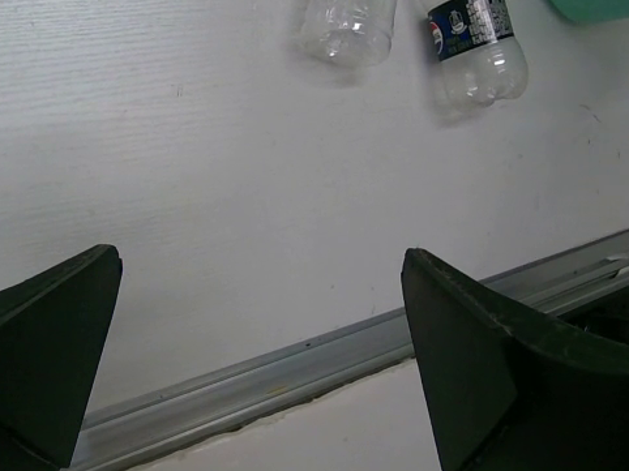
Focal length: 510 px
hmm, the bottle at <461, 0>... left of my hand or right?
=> right
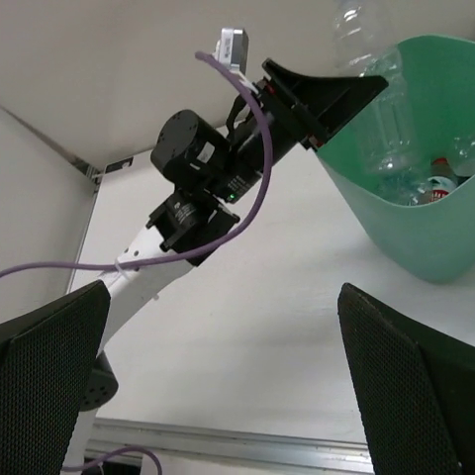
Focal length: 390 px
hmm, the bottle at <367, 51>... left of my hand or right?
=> right
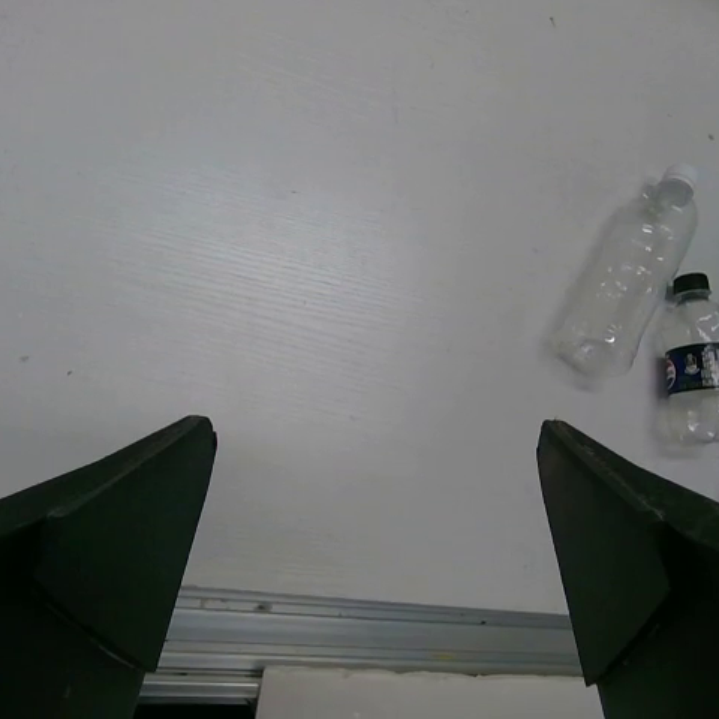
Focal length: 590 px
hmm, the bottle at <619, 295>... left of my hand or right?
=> right
